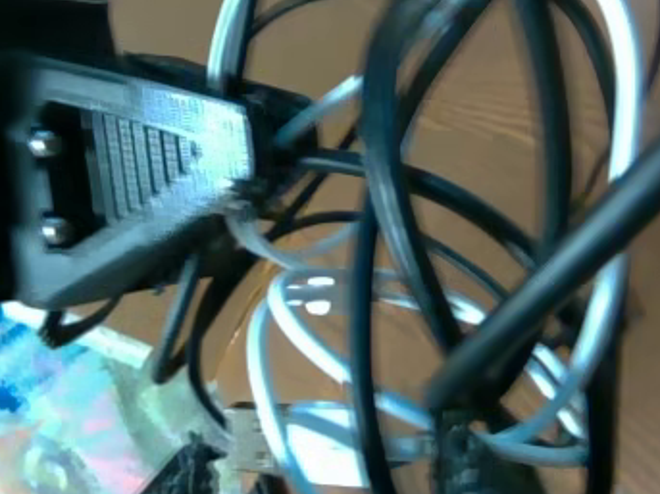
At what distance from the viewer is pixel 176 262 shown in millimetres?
152

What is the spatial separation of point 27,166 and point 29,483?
3.128 ft

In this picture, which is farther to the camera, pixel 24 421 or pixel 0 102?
pixel 24 421

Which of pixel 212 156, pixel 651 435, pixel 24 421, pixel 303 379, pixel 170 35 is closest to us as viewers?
pixel 212 156

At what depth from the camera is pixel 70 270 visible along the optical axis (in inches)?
5.76

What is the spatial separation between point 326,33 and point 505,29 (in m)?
0.307

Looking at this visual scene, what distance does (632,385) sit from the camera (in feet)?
1.080

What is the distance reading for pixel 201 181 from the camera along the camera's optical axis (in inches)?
4.92

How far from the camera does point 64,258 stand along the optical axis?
14.7cm

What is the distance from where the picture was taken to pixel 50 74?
0.463 feet

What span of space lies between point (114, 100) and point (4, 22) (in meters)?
0.065

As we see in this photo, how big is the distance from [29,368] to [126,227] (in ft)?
2.877

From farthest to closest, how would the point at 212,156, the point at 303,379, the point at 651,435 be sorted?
the point at 303,379
the point at 651,435
the point at 212,156

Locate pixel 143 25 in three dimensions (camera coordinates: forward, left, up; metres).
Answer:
(0.805, 0.244, 0.288)

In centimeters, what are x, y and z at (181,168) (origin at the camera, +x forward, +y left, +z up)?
(12.7, 3.0, 1.6)

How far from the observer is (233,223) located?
13.8cm

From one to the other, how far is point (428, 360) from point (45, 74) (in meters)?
0.402

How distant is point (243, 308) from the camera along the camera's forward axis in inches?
37.28

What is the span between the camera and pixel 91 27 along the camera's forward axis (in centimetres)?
18.4

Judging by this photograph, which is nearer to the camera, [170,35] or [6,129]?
[6,129]

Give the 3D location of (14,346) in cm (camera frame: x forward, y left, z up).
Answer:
(88.4, 46.0, -14.6)

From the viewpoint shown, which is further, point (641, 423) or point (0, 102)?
point (641, 423)
